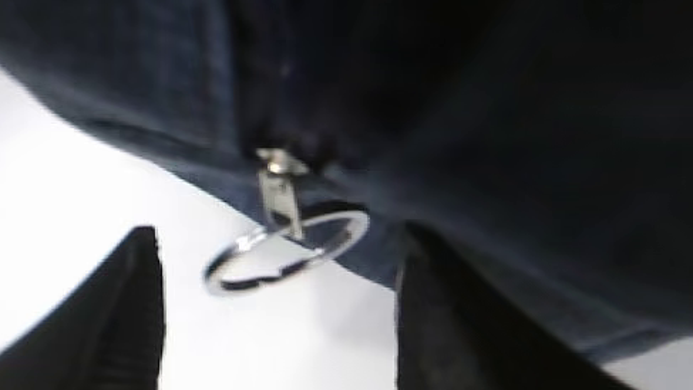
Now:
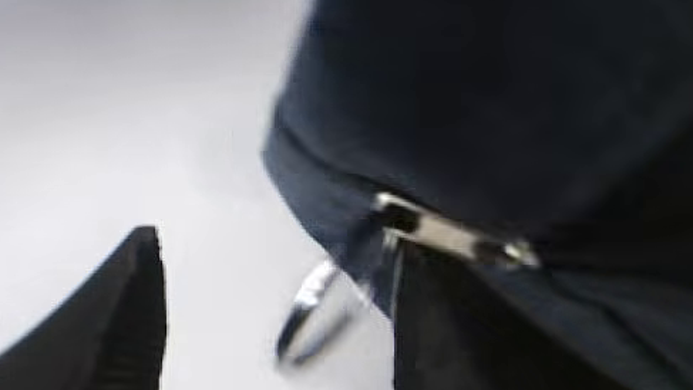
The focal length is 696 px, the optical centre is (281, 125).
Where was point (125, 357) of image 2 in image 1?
on the gripper
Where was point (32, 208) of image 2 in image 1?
out of view
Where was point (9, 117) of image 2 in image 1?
out of view
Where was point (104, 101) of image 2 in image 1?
out of view
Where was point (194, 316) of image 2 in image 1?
hidden
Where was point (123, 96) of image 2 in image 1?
out of view
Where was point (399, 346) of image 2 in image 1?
on the gripper
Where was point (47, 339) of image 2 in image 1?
on the gripper
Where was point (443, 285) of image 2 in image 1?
on the gripper
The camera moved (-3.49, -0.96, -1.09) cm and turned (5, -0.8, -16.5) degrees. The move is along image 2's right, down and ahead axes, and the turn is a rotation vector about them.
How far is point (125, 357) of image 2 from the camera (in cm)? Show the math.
Match in image 1: it moves with the camera, so can't triangulate
Estimated depth: about 9.3 cm
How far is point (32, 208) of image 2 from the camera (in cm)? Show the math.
Match in image 1: out of view, so can't triangulate
Estimated depth: about 20.9 cm
